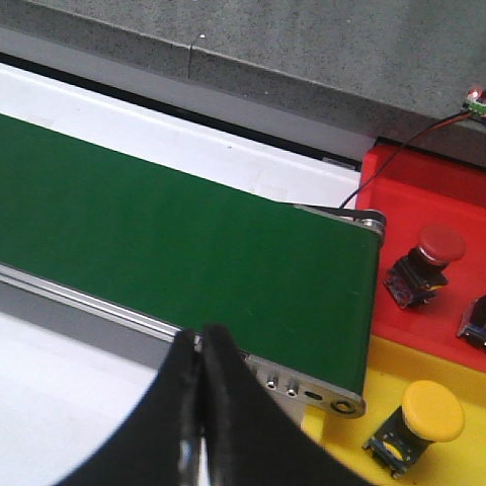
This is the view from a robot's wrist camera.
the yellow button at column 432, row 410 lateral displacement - Right 0.14 m.
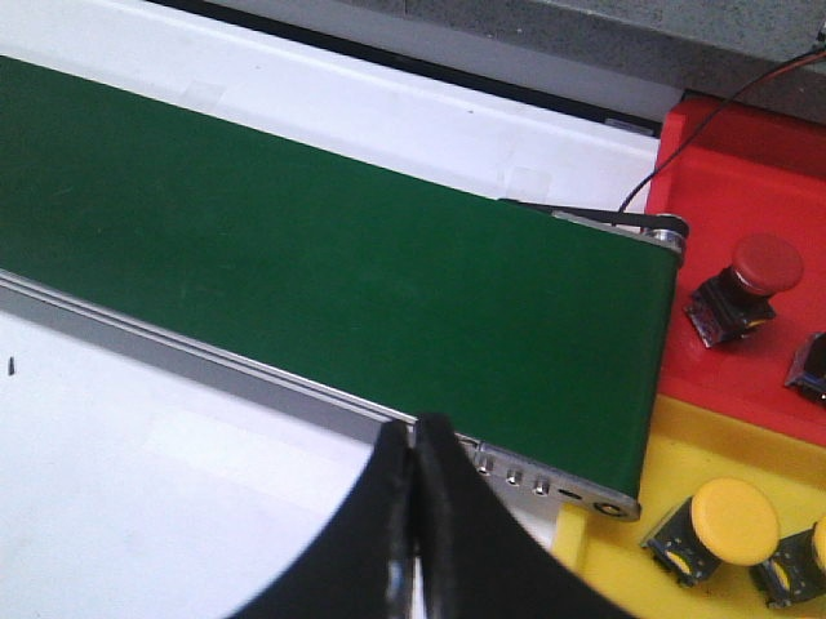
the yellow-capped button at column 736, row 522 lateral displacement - Right 0.14 m.
